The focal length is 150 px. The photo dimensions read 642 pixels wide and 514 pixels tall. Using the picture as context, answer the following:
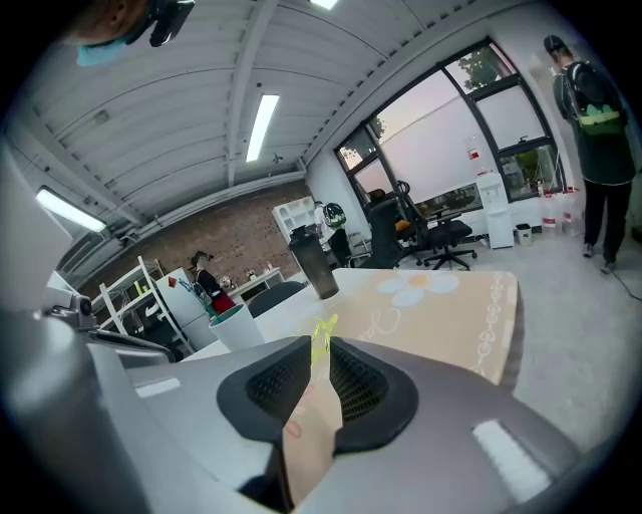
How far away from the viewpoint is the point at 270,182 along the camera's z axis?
9.739ft

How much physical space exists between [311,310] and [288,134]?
312.6cm

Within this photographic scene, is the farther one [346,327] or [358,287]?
[358,287]

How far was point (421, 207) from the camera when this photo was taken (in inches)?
89.26

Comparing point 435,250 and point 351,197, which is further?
point 351,197

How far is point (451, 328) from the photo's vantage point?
154mm

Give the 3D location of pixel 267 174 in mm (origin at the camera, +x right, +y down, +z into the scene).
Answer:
(-1299, -2118, 3257)

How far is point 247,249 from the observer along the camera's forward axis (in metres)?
2.984

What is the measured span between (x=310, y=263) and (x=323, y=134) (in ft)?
10.918

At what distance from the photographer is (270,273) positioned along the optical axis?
2.672 meters

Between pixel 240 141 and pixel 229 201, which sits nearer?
pixel 240 141

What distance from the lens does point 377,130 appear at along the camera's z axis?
2.104 meters

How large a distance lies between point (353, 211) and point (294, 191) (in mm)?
1603

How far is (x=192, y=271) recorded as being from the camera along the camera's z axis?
93.91 inches

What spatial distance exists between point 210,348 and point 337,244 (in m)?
2.402

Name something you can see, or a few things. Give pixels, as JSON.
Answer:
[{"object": "yellow-green star stick", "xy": [323, 332]}]

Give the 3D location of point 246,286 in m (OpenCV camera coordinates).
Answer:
(-1.322, 0.437, 2.507)

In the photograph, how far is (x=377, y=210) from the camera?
1.089 metres
